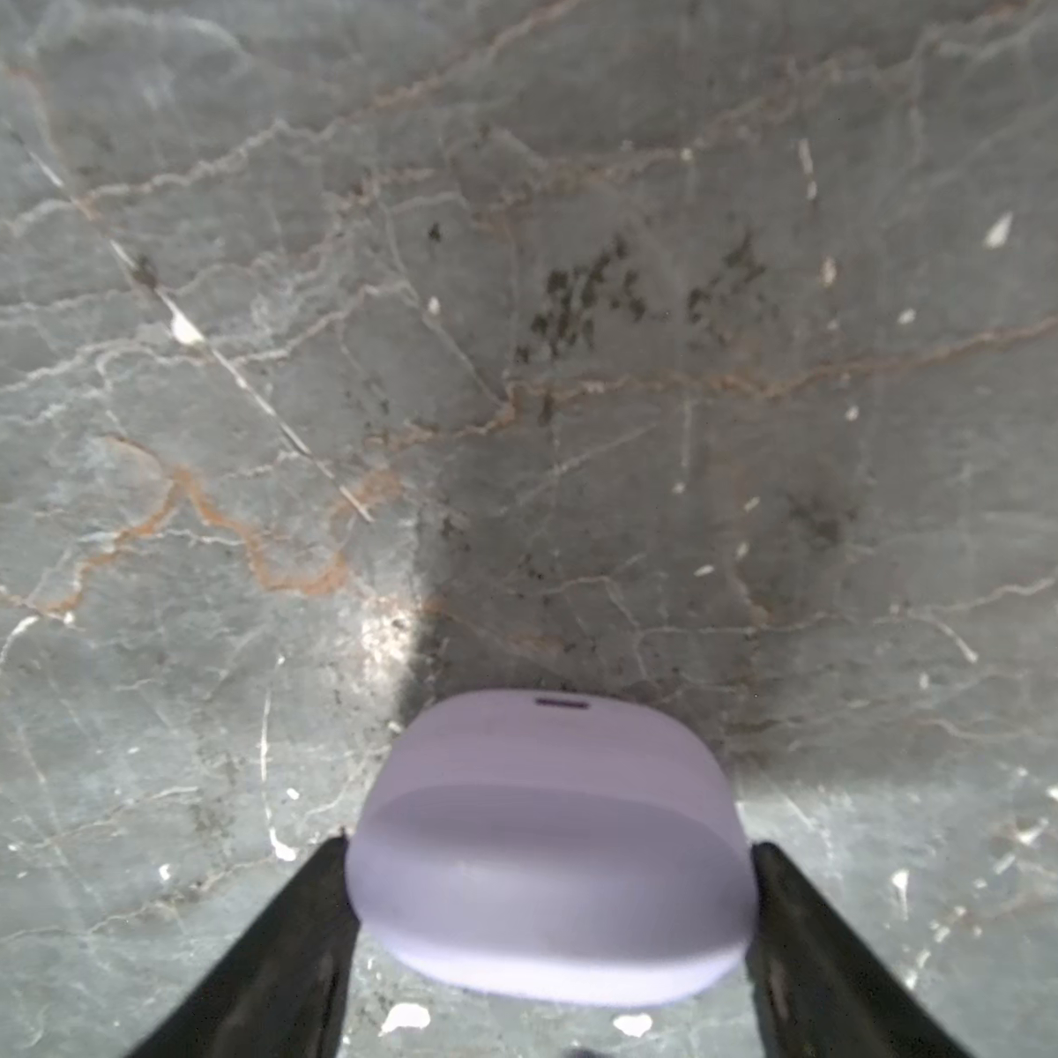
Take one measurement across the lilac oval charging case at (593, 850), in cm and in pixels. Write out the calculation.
True span ≈ 5.5 cm
Edges: (357, 827), (751, 866)
Span in the image = √((751 - 357)² + (866 - 827)²) = 396 px
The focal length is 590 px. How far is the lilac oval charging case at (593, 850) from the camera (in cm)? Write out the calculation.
Depth = focal length × true span / span in the image = 590 × 5.5 / 396 = 8.2 cm
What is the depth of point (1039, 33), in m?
0.066
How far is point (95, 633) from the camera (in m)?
0.105
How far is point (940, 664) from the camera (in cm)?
9.4
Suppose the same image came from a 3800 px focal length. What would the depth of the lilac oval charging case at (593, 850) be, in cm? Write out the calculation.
Depth = focal length × true span / span in the image = 3800 × 5.5 / 396 = 52.8 cm
